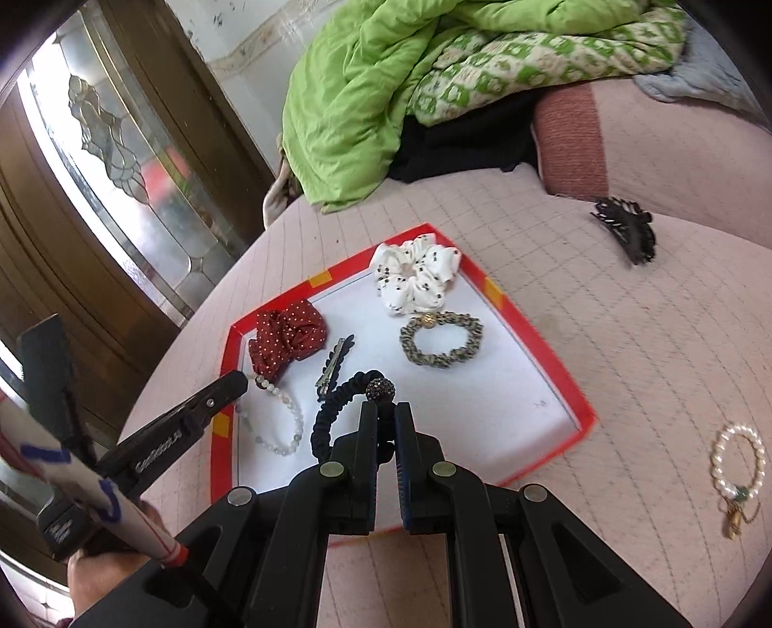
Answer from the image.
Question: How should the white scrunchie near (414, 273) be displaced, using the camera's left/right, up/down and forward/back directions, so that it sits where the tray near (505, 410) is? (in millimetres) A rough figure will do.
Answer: 51 right; 103 down; 83 back

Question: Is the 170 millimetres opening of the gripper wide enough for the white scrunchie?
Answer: Yes.

